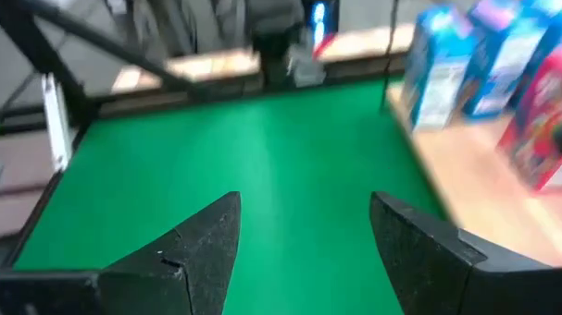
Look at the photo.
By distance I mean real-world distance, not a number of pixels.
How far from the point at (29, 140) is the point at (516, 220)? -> 0.845 m
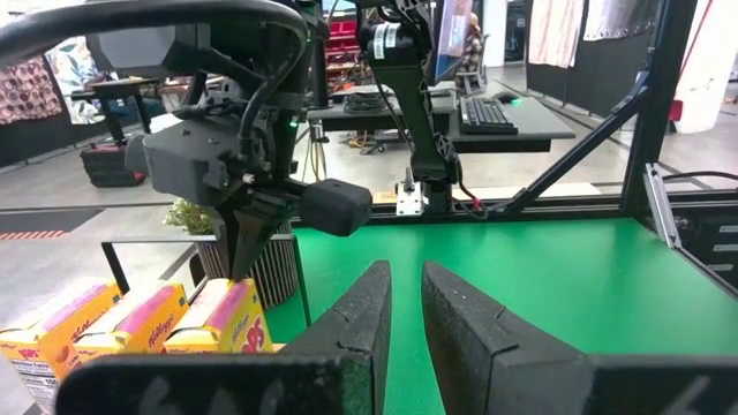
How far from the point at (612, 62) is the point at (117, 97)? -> 4.856 m
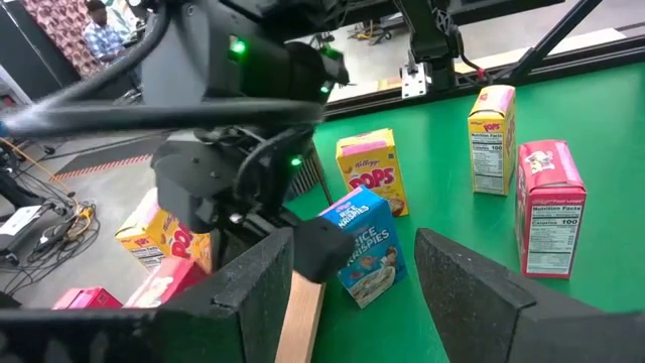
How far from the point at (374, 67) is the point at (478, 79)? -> 2.657 m
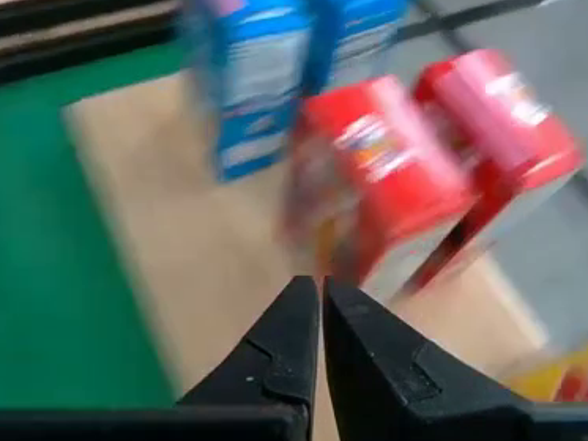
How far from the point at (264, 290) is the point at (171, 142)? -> 0.121 m
